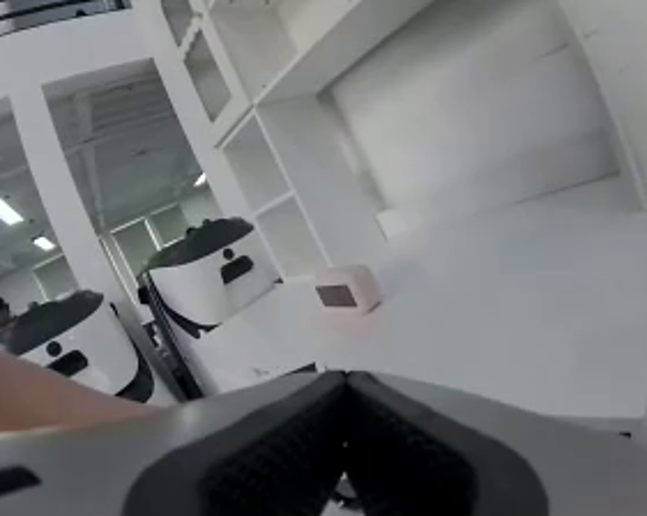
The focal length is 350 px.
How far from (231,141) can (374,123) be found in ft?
1.473

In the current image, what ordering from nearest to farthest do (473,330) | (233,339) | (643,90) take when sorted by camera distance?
(473,330) < (643,90) < (233,339)

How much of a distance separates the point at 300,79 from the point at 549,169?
63.5 centimetres

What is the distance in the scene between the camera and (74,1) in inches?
75.35

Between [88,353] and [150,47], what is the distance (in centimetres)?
195.5

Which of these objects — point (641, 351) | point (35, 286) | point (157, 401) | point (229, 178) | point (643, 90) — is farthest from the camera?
point (35, 286)

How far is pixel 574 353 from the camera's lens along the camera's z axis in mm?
259

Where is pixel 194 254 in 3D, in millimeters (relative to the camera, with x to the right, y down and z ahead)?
(-552, -8, 1466)

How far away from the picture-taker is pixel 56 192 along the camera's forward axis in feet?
5.745

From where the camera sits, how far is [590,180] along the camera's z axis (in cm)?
58.3

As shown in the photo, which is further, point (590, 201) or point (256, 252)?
point (256, 252)

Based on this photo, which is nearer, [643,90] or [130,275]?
[643,90]

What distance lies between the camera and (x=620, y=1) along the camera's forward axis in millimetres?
387

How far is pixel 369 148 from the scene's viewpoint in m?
1.030

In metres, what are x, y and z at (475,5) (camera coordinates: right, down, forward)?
(0.329, -0.547, 0.597)

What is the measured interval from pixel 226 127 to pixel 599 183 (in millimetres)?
972

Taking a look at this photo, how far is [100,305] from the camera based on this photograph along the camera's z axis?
1.266 meters

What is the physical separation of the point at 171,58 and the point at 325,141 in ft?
4.812

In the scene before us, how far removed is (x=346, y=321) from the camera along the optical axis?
605mm

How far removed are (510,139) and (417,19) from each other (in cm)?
37.3

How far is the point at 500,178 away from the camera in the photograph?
73.4 centimetres

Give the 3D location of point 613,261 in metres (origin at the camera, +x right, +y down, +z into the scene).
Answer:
(0.336, 0.014, 0.331)
